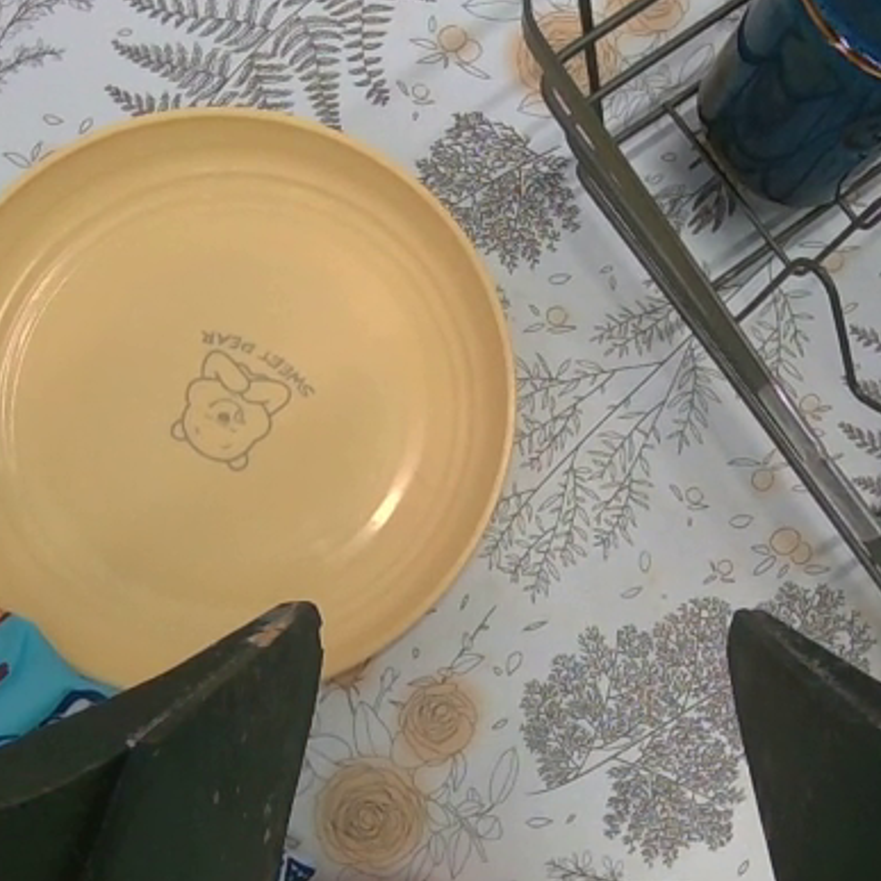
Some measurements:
Taken left-right from the claw, the mug at x=845, y=51 is located 87 mm to the right.
From the end effector fingertips to the plate at x=212, y=363 it is 214 mm.
The approach-axis offset between the TCP and the mug at x=845, y=51 is 176 mm.
The side-to-side move that centers the gripper on the dish rack at x=727, y=256 is 74 mm to the right.
